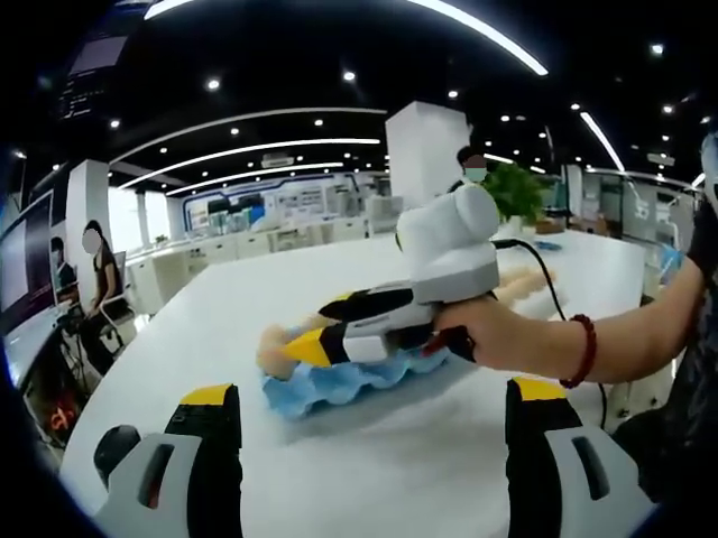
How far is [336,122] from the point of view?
4104mm

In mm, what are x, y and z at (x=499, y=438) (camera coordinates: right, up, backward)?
(110, -137, -141)

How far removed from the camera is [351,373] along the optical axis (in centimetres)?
21.1

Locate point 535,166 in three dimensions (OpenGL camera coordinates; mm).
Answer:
(4201, 2719, -4447)

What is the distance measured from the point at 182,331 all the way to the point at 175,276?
3104 mm

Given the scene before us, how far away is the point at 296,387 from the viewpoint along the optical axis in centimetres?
20.1

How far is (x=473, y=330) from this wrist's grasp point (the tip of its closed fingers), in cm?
8.4

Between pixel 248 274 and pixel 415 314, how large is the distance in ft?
2.375

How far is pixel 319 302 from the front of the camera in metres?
0.471

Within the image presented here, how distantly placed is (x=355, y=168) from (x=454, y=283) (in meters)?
6.250

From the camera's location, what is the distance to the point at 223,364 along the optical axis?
269mm

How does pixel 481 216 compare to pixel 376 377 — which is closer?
pixel 481 216

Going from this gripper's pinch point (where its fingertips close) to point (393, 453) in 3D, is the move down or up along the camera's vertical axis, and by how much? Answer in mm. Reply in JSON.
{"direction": "down", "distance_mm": 91}

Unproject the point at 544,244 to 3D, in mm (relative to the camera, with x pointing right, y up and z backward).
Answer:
(742, 126, -800)

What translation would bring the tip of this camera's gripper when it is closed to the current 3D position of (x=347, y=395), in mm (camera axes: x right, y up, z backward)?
(-16, -57, -70)

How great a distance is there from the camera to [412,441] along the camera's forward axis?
0.160 metres

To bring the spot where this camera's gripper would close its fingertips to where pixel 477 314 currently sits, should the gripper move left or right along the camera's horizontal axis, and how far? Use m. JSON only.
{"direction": "right", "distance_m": 0.079}

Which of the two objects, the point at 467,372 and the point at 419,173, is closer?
the point at 467,372

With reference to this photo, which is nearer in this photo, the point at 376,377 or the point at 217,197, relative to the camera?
the point at 376,377

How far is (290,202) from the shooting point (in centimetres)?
552.0

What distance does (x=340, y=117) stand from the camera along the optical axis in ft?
12.774

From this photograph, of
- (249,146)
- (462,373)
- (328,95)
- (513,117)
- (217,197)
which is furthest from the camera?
(217,197)

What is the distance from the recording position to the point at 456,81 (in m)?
2.460

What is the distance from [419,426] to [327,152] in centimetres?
629.3

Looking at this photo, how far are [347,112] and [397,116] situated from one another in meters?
1.001

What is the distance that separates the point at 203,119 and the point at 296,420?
4.288 meters

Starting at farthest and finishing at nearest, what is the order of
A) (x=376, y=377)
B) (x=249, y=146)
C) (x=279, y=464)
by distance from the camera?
(x=249, y=146) > (x=376, y=377) > (x=279, y=464)
